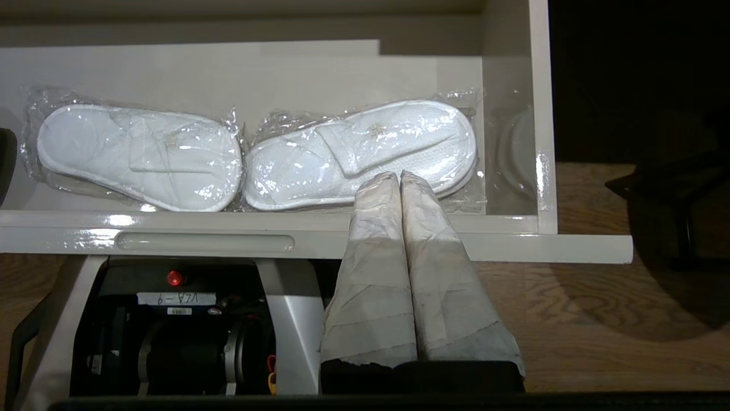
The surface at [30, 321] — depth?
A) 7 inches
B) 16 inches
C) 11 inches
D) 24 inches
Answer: D
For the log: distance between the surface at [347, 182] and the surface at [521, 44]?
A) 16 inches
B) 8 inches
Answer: B
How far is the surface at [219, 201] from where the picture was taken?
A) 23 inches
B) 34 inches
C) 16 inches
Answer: C
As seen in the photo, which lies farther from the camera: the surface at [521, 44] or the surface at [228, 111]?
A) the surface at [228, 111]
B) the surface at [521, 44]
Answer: A
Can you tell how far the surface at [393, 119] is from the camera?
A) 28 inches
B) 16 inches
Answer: B
